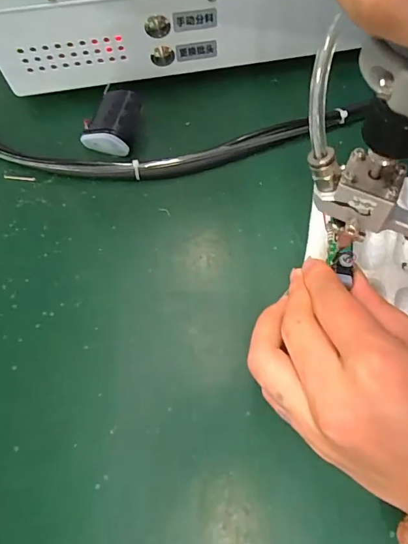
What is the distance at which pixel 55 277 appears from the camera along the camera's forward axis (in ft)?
0.91

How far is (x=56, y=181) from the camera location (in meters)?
0.30

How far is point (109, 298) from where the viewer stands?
0.885ft

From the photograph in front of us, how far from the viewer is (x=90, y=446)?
24.1cm

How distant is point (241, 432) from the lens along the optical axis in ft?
0.79

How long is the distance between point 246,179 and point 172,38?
11.1 cm

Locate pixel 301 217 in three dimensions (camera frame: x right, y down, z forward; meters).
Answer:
(0.065, -0.037, 0.283)

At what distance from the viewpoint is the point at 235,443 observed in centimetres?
23.8

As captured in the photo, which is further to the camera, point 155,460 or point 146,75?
point 146,75

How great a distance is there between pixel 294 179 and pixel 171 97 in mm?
118

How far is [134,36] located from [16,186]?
13.1 centimetres

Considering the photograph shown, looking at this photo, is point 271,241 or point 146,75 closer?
point 271,241

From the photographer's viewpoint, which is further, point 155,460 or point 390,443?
point 155,460

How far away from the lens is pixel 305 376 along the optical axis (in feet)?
0.63

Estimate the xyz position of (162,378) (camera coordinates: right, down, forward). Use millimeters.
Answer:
(-22, 58, 253)

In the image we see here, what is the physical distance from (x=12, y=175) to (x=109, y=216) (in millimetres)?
79

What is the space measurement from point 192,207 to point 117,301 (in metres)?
0.08

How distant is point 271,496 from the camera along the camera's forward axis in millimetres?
228

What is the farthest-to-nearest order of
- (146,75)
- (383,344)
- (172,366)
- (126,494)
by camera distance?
(146,75)
(172,366)
(126,494)
(383,344)

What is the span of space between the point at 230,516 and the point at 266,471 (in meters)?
0.03

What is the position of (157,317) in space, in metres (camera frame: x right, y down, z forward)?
(-0.027, 0.026, 0.264)

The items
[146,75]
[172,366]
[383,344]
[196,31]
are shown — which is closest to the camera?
[383,344]

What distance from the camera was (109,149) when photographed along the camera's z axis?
30.5 centimetres
